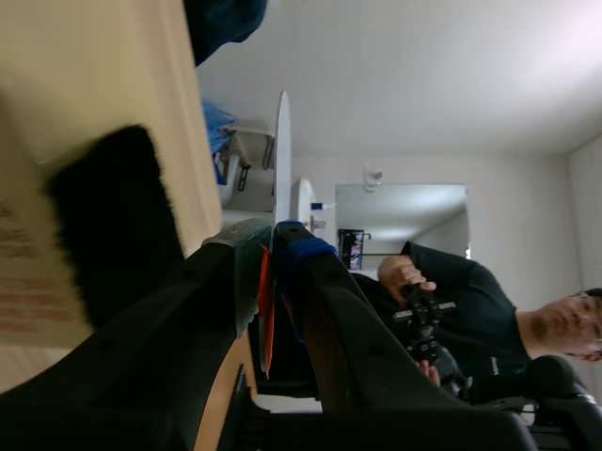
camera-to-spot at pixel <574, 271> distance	2.2 m.
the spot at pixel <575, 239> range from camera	2.2 m.
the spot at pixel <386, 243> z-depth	2.8 m.
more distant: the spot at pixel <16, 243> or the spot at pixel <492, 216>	The spot at pixel <492, 216>.
